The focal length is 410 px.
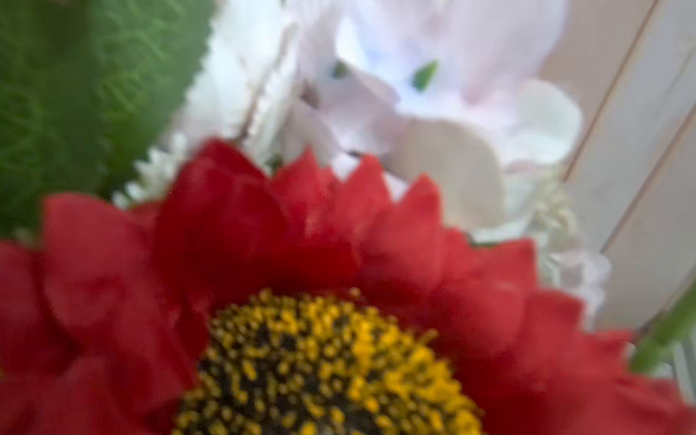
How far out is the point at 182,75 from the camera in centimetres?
6.0

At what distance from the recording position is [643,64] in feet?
1.55

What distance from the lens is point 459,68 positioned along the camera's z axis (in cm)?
9.1

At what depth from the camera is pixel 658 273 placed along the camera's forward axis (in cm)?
54.1

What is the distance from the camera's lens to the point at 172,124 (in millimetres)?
61

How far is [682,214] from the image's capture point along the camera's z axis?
51.2cm

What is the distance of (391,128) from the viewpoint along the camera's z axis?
0.281ft

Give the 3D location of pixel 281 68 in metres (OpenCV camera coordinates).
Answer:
(-0.013, -0.024, 0.077)

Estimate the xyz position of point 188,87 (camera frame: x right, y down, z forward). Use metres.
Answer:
(-0.024, -0.018, 0.061)

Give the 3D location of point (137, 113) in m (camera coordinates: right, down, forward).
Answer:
(-0.030, -0.014, 0.056)

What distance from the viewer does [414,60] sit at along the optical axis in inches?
3.53

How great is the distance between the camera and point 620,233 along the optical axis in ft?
1.75
